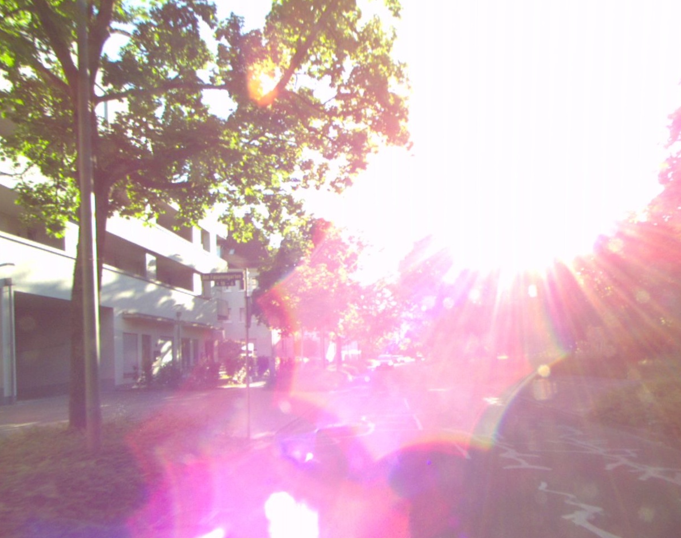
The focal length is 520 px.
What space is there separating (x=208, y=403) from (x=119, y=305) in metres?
8.26

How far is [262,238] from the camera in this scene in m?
12.0

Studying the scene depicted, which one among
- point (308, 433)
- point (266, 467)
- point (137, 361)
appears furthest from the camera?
point (137, 361)

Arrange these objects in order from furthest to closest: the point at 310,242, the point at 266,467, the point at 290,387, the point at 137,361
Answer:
the point at 310,242, the point at 137,361, the point at 290,387, the point at 266,467

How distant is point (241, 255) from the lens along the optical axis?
54401mm

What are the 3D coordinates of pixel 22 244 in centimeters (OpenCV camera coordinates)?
(-1010, -65, 1803)

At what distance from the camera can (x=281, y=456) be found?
8534mm

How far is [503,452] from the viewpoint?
806 cm

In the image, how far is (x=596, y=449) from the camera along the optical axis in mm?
8323

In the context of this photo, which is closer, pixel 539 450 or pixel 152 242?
pixel 539 450

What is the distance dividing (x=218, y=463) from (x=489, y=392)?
50.8 ft

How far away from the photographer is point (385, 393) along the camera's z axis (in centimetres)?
2108

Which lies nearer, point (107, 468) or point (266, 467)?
point (107, 468)

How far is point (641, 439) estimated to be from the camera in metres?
8.81

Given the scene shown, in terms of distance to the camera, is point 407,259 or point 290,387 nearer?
point 290,387

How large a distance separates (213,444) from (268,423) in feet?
13.5

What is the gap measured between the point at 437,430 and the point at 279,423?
14.2ft

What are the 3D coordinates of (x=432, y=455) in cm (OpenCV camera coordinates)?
(151, 301, 803)

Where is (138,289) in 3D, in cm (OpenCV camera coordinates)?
(-936, 107, 2558)

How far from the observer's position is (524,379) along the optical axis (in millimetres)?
24002

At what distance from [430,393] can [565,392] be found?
5252 millimetres

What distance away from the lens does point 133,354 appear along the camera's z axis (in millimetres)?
24687

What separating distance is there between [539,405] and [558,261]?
60.8 ft
